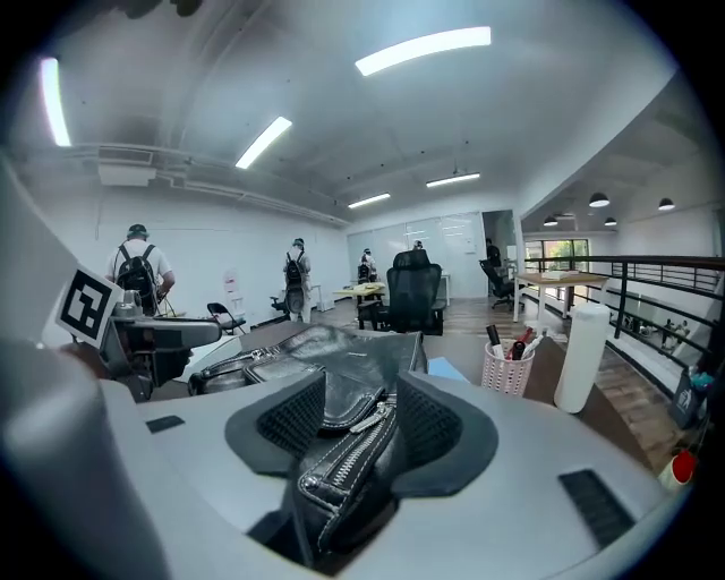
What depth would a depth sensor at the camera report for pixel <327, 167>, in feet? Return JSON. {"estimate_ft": 12.6}
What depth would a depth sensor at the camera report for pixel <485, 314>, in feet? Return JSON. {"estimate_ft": 9.5}
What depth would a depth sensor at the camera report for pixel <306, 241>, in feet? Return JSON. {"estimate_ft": 15.7}
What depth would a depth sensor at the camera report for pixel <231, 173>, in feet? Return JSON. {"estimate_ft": 8.8}
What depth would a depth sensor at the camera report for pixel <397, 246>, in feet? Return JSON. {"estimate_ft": 17.3}
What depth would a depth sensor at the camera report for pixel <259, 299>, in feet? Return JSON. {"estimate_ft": 11.5}
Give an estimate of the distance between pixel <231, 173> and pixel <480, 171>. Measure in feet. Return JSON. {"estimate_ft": 20.4}
